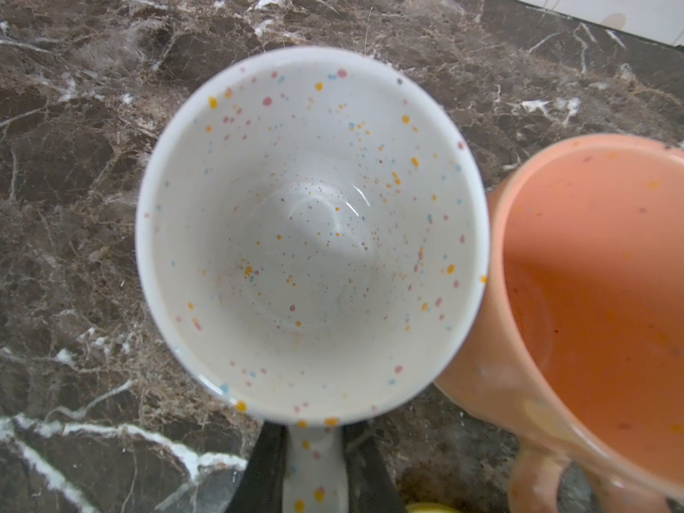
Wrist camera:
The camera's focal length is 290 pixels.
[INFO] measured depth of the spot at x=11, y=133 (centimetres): 17.5
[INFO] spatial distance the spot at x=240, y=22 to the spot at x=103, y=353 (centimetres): 24.0
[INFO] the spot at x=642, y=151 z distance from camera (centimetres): 9.6
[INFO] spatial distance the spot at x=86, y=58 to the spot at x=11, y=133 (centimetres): 7.3
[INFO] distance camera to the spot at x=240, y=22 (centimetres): 21.9
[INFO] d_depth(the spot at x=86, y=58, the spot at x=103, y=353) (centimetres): 5.0
